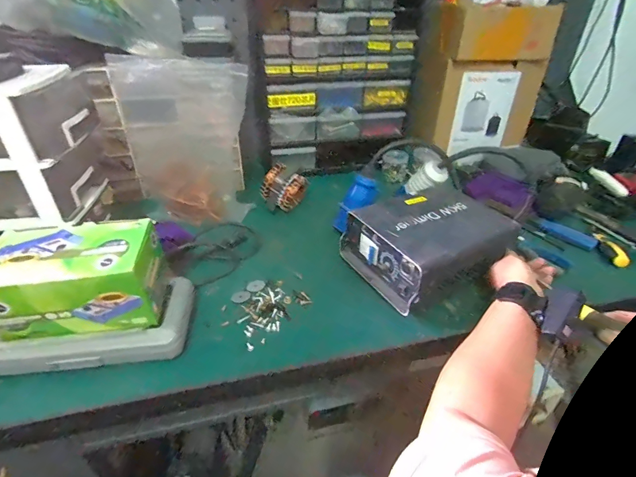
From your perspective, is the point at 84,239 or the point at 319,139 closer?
the point at 84,239

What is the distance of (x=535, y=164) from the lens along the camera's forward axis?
906 millimetres

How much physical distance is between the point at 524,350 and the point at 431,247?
17.4 centimetres

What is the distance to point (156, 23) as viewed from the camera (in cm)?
67.4

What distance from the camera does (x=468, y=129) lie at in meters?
0.968

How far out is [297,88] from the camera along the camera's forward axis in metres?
0.822

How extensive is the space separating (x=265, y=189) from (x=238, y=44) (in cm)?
40.3

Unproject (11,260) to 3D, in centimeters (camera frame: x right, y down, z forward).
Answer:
(-34.9, 2.5, 42.8)

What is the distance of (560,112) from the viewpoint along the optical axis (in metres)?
1.001

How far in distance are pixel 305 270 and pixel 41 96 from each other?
0.450m

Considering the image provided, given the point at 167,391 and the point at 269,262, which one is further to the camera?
the point at 269,262

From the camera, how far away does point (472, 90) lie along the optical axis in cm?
90.4

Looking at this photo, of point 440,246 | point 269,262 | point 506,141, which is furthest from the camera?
point 506,141

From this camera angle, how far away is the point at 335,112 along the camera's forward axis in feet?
2.879

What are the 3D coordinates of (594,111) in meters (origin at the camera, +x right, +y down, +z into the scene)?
(0.966, -0.443, 1.248)

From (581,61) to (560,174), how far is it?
1.741 feet

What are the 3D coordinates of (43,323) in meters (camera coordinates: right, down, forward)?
(-0.324, 0.101, 0.443)

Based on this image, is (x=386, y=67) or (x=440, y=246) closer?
(x=440, y=246)

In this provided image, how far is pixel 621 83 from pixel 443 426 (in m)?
1.431

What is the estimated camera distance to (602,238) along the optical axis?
2.307ft

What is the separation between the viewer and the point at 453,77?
0.912 meters

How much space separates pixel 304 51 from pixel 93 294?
620 mm

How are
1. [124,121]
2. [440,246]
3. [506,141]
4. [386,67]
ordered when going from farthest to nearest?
[506,141] → [386,67] → [124,121] → [440,246]
